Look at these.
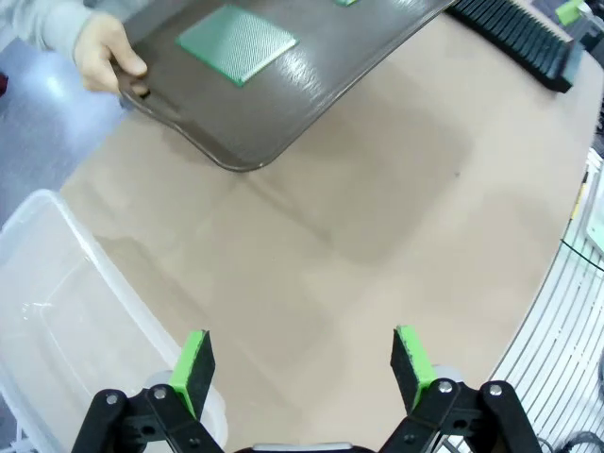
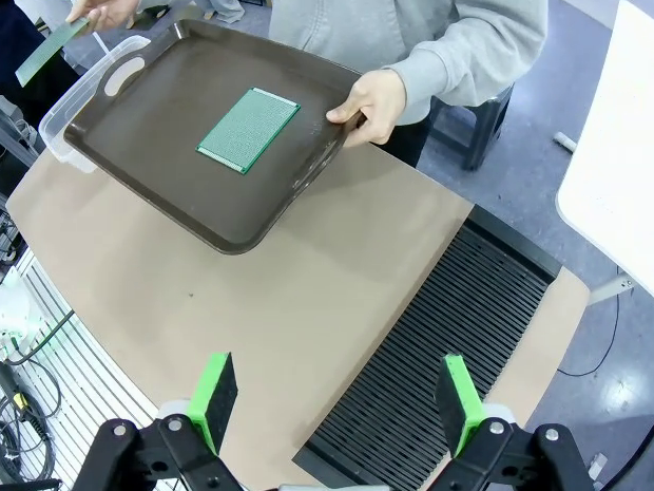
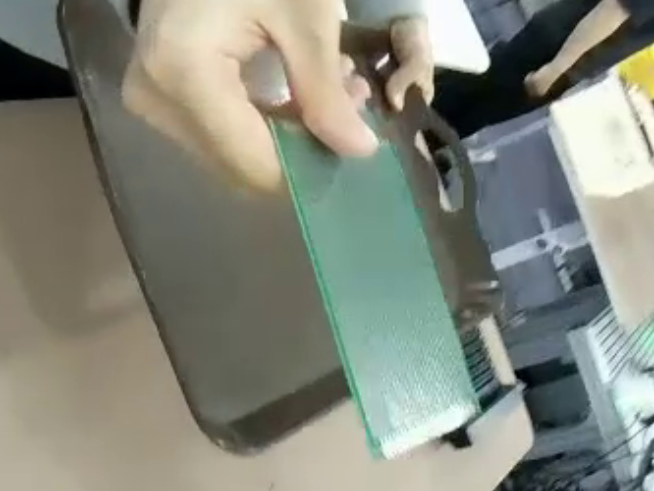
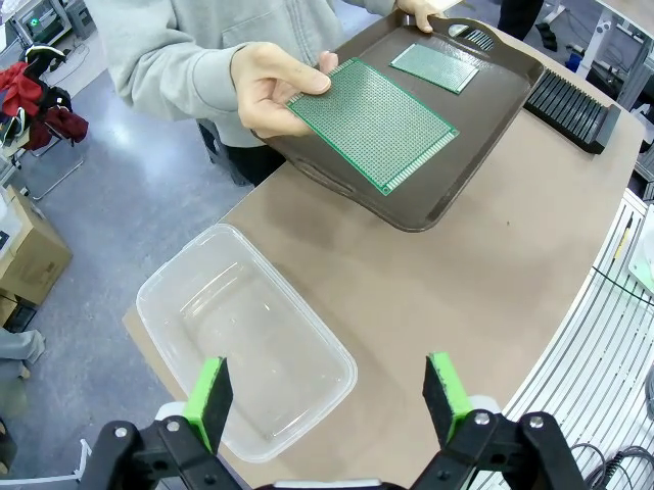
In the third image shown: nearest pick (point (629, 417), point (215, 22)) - point (215, 22)
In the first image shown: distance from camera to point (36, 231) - 31.6 cm
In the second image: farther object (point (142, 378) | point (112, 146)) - point (142, 378)
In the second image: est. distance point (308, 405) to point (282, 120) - 40.9 cm
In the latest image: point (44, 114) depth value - 163.2 cm
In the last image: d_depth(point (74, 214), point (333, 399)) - 139.9 cm
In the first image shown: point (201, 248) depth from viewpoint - 37.9 cm
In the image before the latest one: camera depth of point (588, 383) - 182.9 cm
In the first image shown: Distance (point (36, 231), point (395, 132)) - 46.9 cm
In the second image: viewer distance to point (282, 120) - 47.2 cm
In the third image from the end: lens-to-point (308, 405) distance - 54.1 cm
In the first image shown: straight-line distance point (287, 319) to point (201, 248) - 12.7 cm
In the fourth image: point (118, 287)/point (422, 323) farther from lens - point (118, 287)
